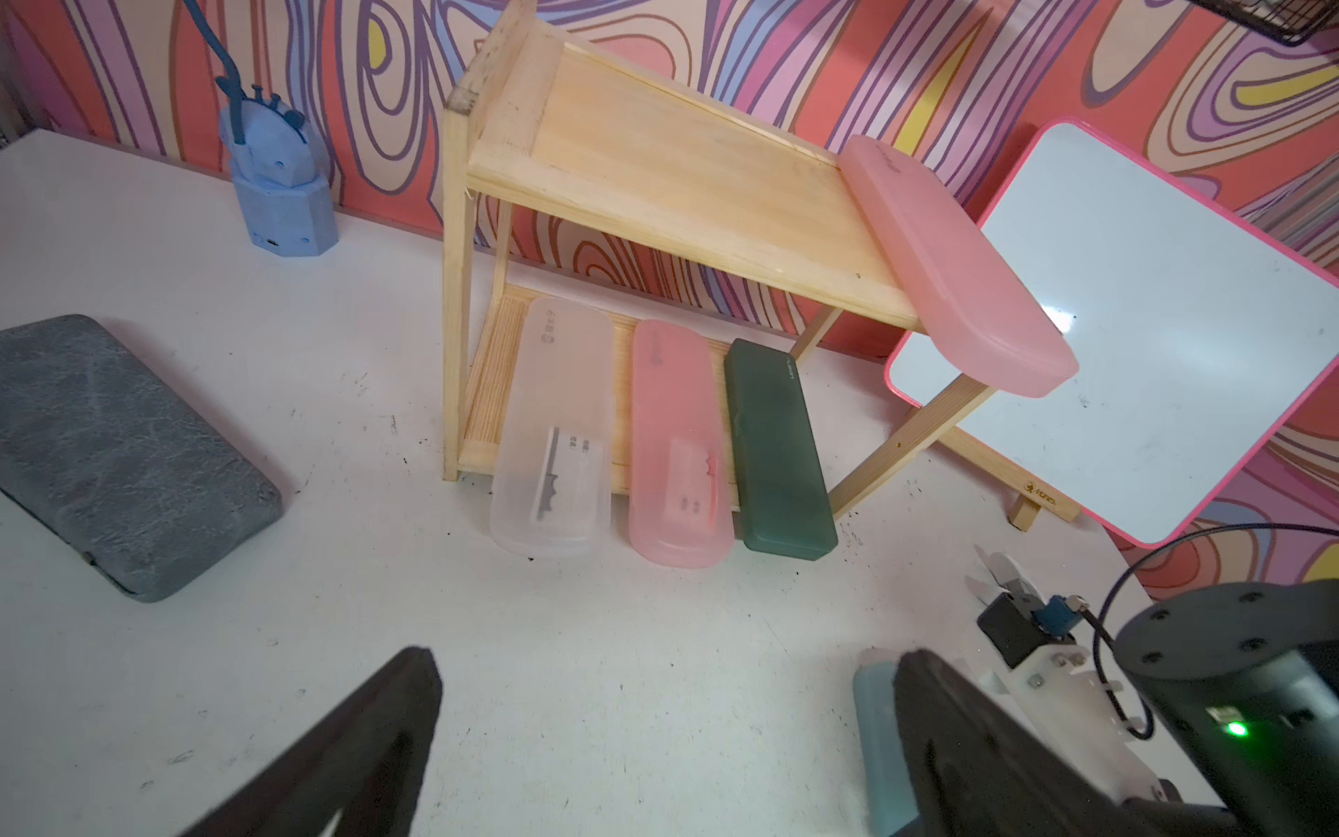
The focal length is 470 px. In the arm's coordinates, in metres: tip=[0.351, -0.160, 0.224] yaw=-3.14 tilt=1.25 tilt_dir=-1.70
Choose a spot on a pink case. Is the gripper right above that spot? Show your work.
Pink case: pixel (681, 527)
Spot straight below the gripper: (521, 798)
Offset right in the picture ≈ 0.072 m
Offset up in the picture ≈ 0.138 m
Picture right, in the arm's axes = (cos(yaw), sin(yaw)) = (cos(-3.14), sin(-3.14)) = (-1.000, -0.002)
Picture up, in the arm's axes = (-sin(yaw), cos(yaw)) = (0.002, -1.000)
Move = offset right × picture right + offset up × picture up = 0.072 × (-1.000, -0.002) + 0.138 × (0.002, -1.000) = (-0.072, -0.138) m
Goal = tip + move = (0.351, -0.160) + (-0.072, -0.138) = (0.279, -0.298) m
Distance to move = √((-0.072)² + (-0.138)²) = 0.156 m
Lined up (within 0.02 m)? 0.156 ≥ 0.02, so no
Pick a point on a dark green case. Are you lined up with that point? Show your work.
Dark green case: pixel (778, 472)
Spot straight below the gripper: (521, 798)
Offset right in the picture ≈ 0.151 m
Offset up in the picture ≈ 0.195 m
Picture right, in the arm's axes = (cos(yaw), sin(yaw)) = (cos(-3.14), sin(-3.14)) = (-1.000, -0.002)
Picture up, in the arm's axes = (-sin(yaw), cos(yaw)) = (0.002, -1.000)
Move = offset right × picture right + offset up × picture up = 0.151 × (-1.000, -0.002) + 0.195 × (0.002, -1.000) = (-0.151, -0.195) m
Goal = tip + move = (0.351, -0.160) + (-0.151, -0.195) = (0.200, -0.355) m
Distance to move = √((-0.151)² + (-0.195)²) = 0.247 m
Lined up (within 0.02 m)? 0.247 ≥ 0.02, so no
